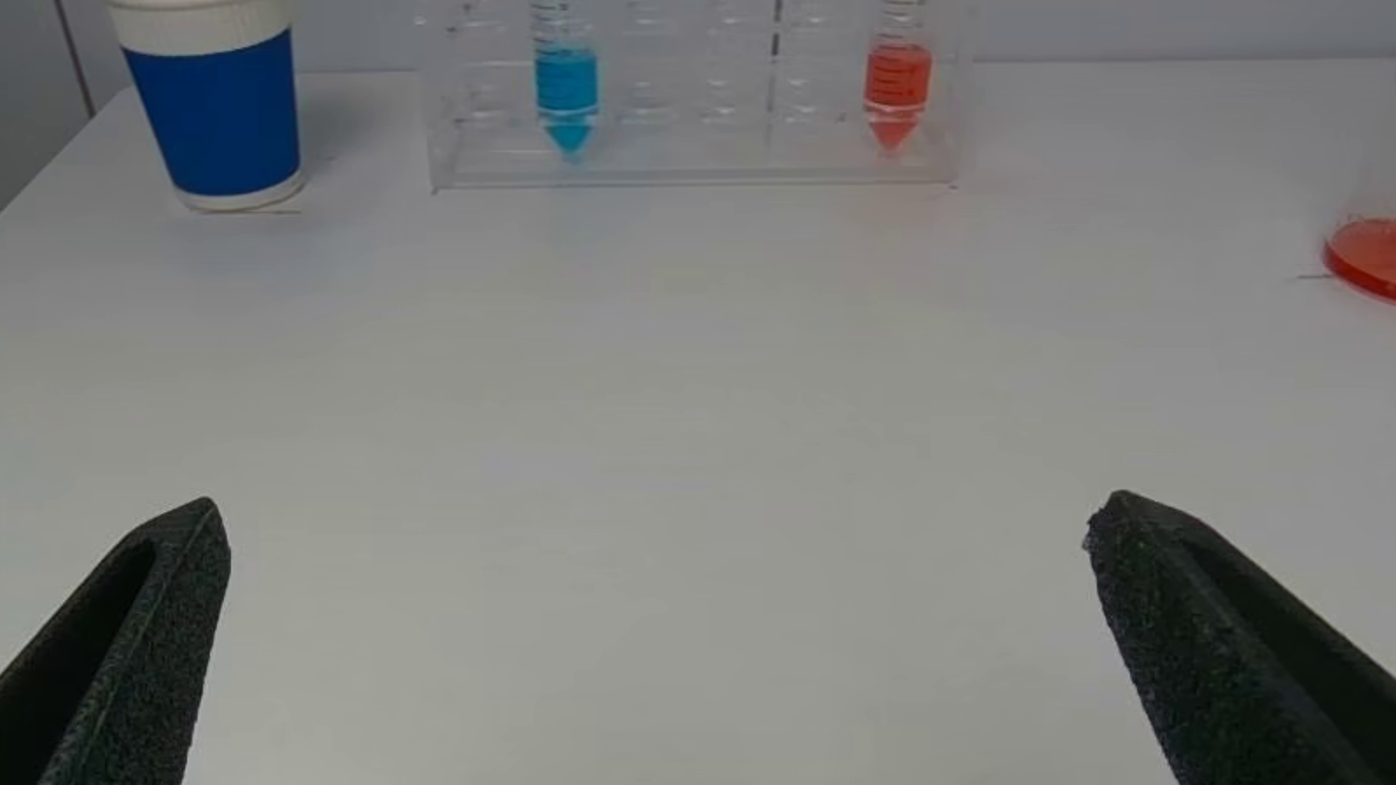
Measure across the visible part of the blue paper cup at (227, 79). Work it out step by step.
Physical span ~ 6.5 cm
Opposite edges: (137, 86), (292, 75)
Span in pixels = sqrt((292 - 137)**2 + (86 - 75)**2) = 155 px
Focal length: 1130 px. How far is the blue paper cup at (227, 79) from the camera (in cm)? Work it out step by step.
Distance = focal length * physical span / span in pixels = 1130 * 6.5 / 155 = 47.4 cm
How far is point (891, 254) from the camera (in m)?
0.464
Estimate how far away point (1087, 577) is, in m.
0.314
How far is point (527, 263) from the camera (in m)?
0.465
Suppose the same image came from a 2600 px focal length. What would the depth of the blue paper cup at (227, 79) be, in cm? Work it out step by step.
Distance = focal length * physical span / span in pixels = 2600 * 6.5 / 155 = 109.0 cm
